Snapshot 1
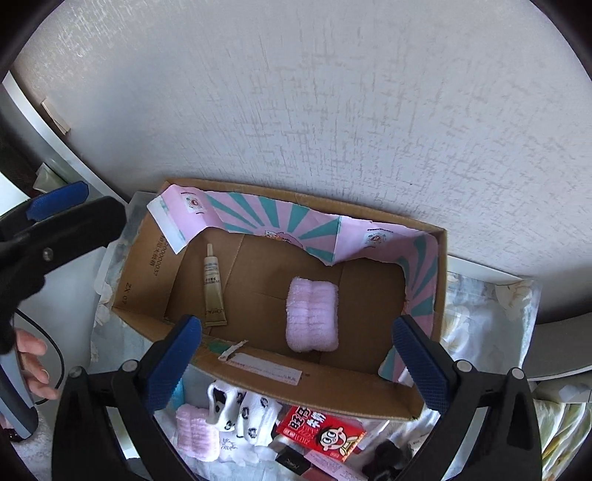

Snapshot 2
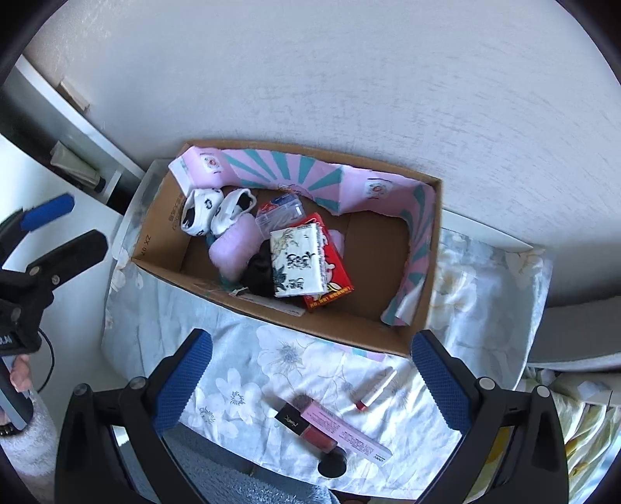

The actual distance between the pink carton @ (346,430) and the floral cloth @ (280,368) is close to 4.6 in.
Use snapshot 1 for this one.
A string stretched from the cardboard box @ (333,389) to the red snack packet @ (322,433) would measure 3.0 in.
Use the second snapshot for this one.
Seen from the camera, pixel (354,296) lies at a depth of 10.8 in.
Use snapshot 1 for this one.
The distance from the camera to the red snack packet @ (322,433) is 7.1 in.
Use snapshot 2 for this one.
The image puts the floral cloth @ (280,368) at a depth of 10.6 in.
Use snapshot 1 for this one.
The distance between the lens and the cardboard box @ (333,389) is 6.6 in.
